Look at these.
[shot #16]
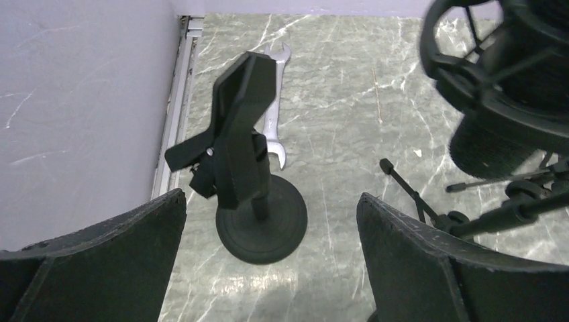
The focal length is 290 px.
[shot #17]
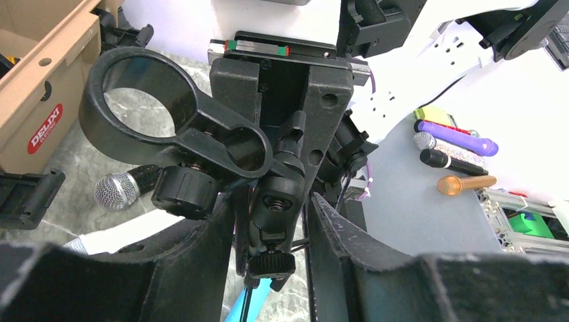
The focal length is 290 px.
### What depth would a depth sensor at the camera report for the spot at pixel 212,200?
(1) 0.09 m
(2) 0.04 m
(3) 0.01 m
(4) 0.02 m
1

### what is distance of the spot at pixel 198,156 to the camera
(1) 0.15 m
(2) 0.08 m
2

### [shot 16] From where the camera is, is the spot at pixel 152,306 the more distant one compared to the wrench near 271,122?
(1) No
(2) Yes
1

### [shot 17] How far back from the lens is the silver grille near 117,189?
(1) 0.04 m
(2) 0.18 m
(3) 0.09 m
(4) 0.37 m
4

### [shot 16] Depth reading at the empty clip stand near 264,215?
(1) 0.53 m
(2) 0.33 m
2

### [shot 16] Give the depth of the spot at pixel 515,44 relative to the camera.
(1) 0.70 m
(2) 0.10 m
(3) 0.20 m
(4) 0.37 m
2

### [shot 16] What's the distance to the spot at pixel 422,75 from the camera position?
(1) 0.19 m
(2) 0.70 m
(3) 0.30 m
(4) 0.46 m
4

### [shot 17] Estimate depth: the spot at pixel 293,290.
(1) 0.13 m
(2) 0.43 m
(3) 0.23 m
2

